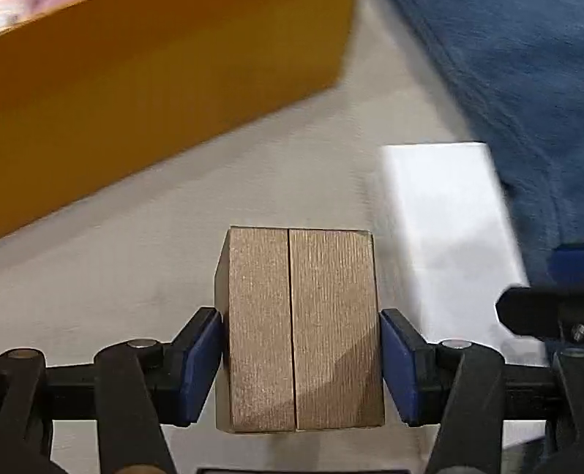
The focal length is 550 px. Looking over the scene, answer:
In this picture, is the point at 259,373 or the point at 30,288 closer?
the point at 259,373

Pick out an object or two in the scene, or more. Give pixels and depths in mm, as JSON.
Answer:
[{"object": "jeans-clad leg", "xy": [578, 32], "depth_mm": 229}, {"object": "orange box", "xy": [95, 83], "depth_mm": 208}, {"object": "small brown cardboard box", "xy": [300, 325], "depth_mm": 141}, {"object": "flat white box", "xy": [454, 237], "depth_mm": 236}]

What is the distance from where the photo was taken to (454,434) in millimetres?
74

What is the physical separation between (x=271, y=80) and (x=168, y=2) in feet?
0.282

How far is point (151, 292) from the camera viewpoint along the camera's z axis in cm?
24.7

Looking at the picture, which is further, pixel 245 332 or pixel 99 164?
pixel 99 164

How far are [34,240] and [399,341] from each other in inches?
7.99

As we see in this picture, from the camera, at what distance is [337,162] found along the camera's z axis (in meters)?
0.285

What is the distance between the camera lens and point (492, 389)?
0.086 m

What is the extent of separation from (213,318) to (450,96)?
229 mm

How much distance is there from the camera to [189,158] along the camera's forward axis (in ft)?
0.923

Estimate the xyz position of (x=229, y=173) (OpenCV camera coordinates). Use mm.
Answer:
(-32, -32, 278)

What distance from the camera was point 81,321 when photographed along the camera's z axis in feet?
0.783

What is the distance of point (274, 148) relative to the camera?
0.286 meters

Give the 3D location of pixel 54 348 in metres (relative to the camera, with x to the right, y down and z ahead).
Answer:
(-0.108, 0.052, 0.232)

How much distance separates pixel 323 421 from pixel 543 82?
0.197 meters

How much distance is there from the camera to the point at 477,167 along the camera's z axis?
252mm
